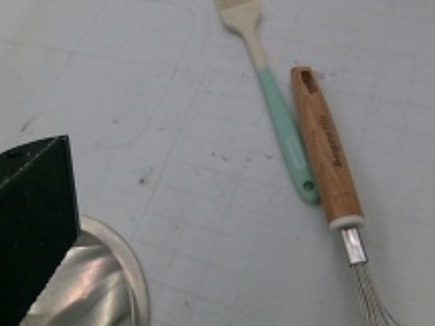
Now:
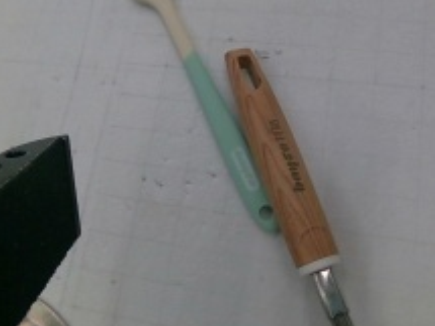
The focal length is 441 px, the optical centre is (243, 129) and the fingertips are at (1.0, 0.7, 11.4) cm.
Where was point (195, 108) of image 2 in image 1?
[261, 107]
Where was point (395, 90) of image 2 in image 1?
[423, 110]
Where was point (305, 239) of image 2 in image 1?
[337, 200]
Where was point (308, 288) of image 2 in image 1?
[336, 245]
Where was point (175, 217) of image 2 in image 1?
[233, 185]
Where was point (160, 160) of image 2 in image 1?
[228, 142]
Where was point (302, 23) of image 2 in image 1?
[354, 55]
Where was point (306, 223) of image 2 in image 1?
[340, 189]
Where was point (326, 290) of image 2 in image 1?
[351, 243]
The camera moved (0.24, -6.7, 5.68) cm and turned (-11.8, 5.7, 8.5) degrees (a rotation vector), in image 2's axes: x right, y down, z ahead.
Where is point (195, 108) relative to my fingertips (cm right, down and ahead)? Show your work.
In image 1: (261, 107)
Lens distortion: small
Corrected for the turn = (261, 107) rotated by (11.8, -5.7, -8.5) degrees = (206, 15)
Disparity in y = 15 - 108 = -93 px
Pixels from centre = 15 - 129 = -114 px
Depth = (focal length * move down - pixels from centre * move ahead) / disparity = (441 * (-6.7) - (-114) * 5.68) / (-93) = (-2954.7 - (-647.52)) / (-93) = -2307.18 / (-93) = 24.8 cm
Right of the camera = (x - centre x) * depth / focal length = (195 - 243) * 24.8 / 441 = -2.7 cm
Down from the camera = (y - centre y) * depth / focal length = (108 - 129) * 24.8 / 441 = -1.2 cm
Offset = (right, down, depth) - fingertips = (-2.7, -1.2, 24.8) - (1.0, 0.7, 11.4) = (-3.7, -1.9, 13.4) cm
Would closing now pinch that exact spot? no
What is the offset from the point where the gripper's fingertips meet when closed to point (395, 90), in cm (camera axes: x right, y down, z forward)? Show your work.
In image 1: (423, 110)
Lens distortion: small
Corrected for the turn = (423, 110) rotated by (11.8, -5.7, -8.5) degrees = (368, -4)
Disparity in y = -4 - 90 = -94 px
Pixels from centre = -4 - 129 = -133 px
Depth = (focal length * move down - pixels from centre * move ahead) / disparity = (441 * (-6.7) - (-133) * 5.68) / (-94) = (-2954.7 - (-755.44)) / (-94) = -2199.26 / (-94) = 23.4 cm
Right of the camera = (x - centre x) * depth / focal length = (395 - 243) * 23.4 / 441 = 8.1 cm
Down from the camera = (y - centre y) * depth / focal length = (90 - 129) * 23.4 / 441 = -2.1 cm
Offset = (right, down, depth) - fingertips = (8.1, -2.1, 23.4) - (1.0, 0.7, 11.4) = (7.1, -2.8, 12.0) cm
Would closing now pinch that exact spot? no
